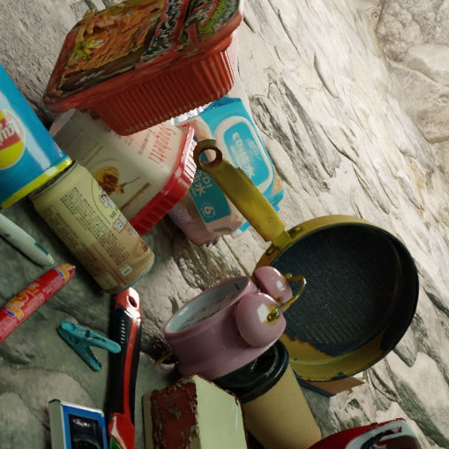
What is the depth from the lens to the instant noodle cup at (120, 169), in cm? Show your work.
Edges: (67, 111), (164, 216)
True span across the line of sight ~ 13.8 cm
Apparent span = sqrt((164 - 67)**2 + (216 - 111)**2) = 143 px
Focal length ~ 810 px
Depth = focal length * true span / apparent span = 810 * 13.8 / 143 = 78.2 cm
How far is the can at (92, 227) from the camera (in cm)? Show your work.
Edges: (53, 178), (135, 281)
True span across the line of sight ~ 12.0 cm
Apparent span = sqrt((135 - 53)**2 + (281 - 178)**2) = 132 px
Depth = focal length * true span / apparent span = 810 * 12.0 / 132 = 73.6 cm
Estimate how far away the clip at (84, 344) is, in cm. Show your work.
Edges: (58, 325), (101, 368)
True span across the line of sight ~ 5.2 cm
Apparent span = sqrt((101 - 58)**2 + (368 - 325)**2) = 61 px
Depth = focal length * true span / apparent span = 810 * 5.2 / 61 = 69.0 cm
